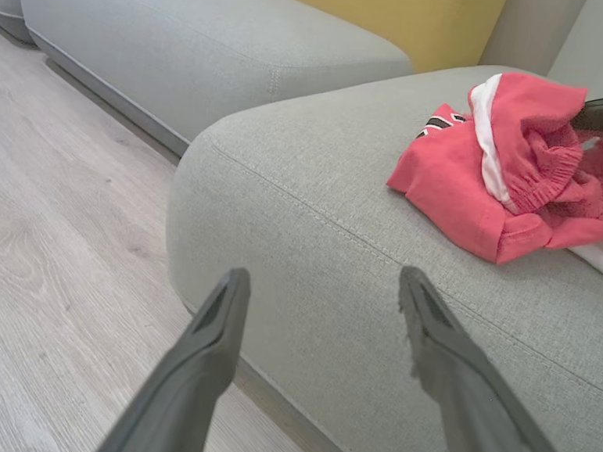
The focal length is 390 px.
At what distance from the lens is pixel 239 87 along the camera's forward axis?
706mm

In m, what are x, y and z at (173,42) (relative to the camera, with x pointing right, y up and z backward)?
(-0.256, 0.368, -0.787)

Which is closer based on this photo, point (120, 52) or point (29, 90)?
point (120, 52)

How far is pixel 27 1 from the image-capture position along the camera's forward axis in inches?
46.60

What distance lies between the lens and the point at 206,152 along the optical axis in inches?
16.64

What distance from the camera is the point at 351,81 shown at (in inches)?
31.46

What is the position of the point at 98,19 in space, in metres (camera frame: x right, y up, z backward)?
(-0.486, 0.497, -0.947)

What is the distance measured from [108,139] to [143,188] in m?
0.240

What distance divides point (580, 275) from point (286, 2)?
102.4 centimetres

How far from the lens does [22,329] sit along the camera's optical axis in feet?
1.847

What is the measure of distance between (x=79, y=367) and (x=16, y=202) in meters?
0.415

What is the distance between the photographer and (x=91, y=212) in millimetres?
780

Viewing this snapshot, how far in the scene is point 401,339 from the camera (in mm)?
294

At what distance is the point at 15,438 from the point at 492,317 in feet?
1.773

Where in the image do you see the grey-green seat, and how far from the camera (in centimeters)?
(344, 222), 33.2 centimeters

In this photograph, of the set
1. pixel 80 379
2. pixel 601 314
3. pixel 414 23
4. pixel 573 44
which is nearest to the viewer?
pixel 601 314

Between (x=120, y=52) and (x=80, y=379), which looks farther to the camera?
(x=120, y=52)

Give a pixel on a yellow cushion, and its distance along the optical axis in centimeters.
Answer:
[384,2], 102.8 centimeters

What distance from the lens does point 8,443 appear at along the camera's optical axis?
1.473ft
